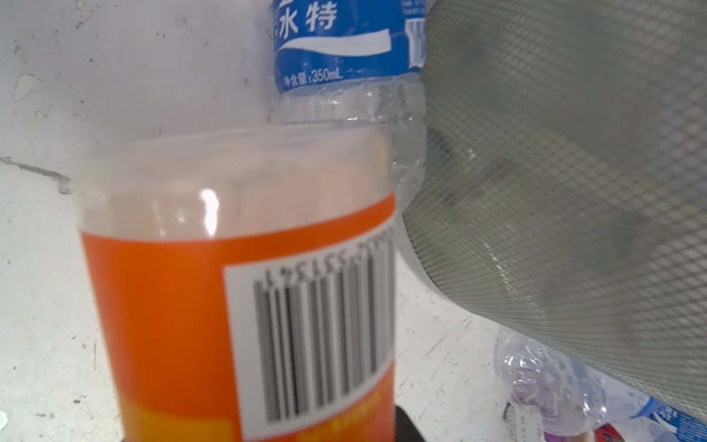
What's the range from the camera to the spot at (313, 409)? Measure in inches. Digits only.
2.3
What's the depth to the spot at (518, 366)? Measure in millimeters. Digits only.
312
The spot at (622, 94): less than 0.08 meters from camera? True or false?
false
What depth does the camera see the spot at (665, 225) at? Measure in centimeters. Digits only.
13.6
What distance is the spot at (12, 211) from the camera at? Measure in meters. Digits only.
0.134
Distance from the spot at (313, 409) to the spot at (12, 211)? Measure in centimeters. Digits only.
15.2
